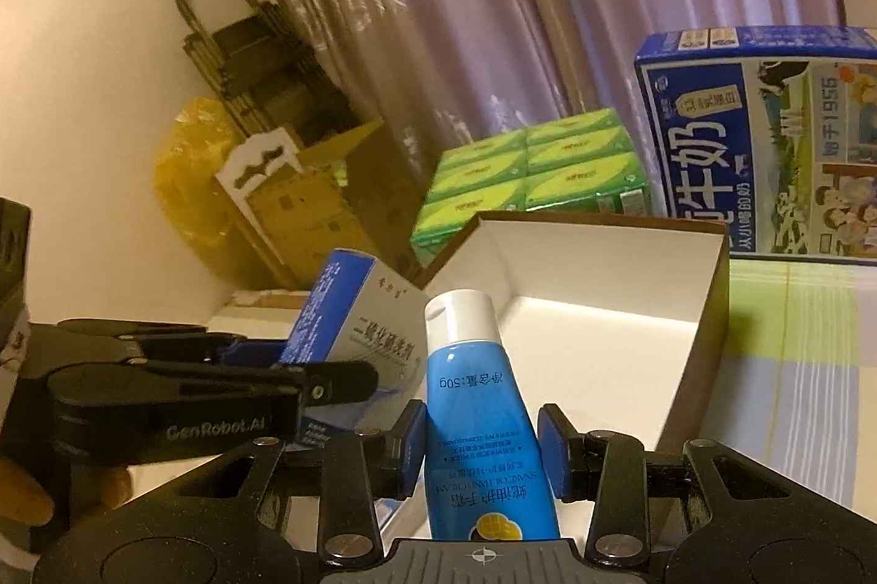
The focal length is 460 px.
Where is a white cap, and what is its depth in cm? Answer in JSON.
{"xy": [461, 314], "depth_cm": 15.4}
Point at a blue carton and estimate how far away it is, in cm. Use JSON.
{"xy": [793, 137], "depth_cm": 31.9}
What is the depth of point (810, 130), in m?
0.305
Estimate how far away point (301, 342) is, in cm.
20.3
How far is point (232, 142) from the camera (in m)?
1.272
